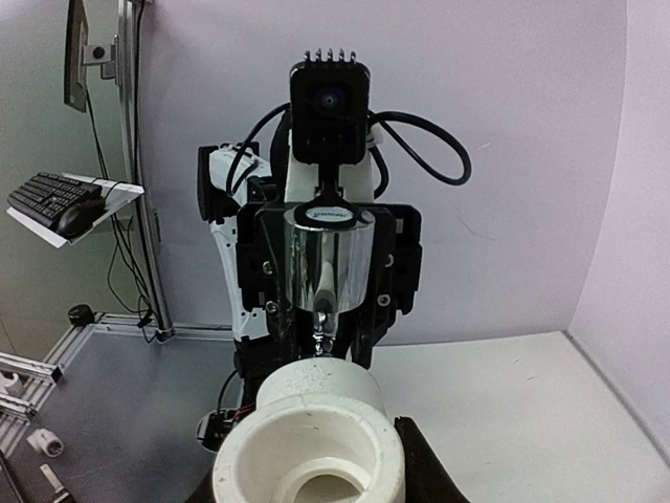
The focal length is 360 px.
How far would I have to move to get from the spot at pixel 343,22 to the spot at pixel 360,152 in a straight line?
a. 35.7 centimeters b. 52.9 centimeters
b
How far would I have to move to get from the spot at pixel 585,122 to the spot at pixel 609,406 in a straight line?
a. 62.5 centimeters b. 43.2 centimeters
a
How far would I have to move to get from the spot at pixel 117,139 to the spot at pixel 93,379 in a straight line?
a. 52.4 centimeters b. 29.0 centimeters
a
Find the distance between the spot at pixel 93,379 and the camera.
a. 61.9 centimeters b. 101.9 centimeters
a
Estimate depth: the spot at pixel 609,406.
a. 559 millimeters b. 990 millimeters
a
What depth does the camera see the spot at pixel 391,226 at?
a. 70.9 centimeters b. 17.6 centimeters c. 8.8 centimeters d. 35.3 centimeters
b
